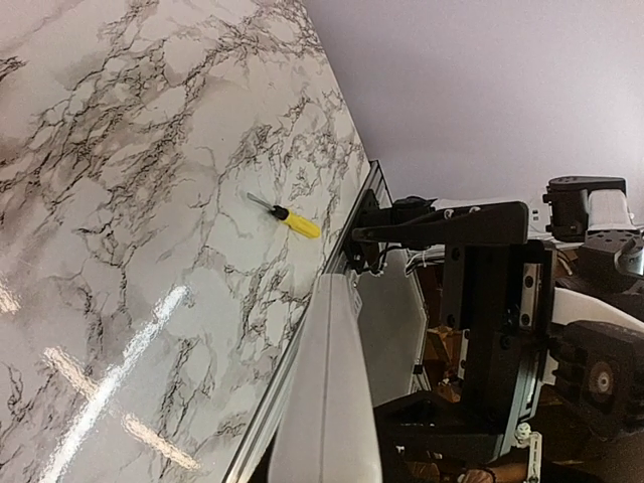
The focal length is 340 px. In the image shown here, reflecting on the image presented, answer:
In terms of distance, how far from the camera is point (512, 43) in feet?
1.674

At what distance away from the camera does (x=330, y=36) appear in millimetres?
607

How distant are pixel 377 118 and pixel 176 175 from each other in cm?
53.3

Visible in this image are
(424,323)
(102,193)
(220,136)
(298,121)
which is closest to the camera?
(102,193)

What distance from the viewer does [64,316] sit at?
0.178m

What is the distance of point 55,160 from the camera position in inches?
7.05

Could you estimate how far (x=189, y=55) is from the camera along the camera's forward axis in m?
0.296

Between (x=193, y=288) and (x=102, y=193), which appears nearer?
(x=102, y=193)

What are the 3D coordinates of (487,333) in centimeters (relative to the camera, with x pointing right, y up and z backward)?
(8.7, -4.7, -16.9)

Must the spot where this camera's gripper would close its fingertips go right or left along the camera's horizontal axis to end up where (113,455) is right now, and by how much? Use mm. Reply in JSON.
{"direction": "left", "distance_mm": 160}

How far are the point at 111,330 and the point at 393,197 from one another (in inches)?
28.18

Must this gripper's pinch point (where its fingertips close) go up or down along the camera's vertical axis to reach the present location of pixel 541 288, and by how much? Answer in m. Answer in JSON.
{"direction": "up", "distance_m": 0.033}

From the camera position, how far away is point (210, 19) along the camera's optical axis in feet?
1.063

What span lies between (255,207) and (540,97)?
60.9 centimetres

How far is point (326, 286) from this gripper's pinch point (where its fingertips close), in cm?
5.6

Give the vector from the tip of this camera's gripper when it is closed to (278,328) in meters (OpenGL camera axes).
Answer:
(-0.060, -0.040, -0.294)

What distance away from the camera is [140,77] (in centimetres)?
24.4

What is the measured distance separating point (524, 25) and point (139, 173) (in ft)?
2.245

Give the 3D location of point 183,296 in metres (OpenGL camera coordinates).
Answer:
(-0.125, -0.041, -0.274)

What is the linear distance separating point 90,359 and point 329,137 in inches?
19.52

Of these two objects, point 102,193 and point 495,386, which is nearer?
point 495,386

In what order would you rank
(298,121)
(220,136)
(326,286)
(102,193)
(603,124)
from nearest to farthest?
(326,286)
(102,193)
(220,136)
(298,121)
(603,124)

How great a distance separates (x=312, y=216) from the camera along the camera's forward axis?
0.485 m

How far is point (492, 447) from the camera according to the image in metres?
0.138

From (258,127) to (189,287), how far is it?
218mm

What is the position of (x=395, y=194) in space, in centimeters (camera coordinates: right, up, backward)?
(16.5, 13.1, -81.4)

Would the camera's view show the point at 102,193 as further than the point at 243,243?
No
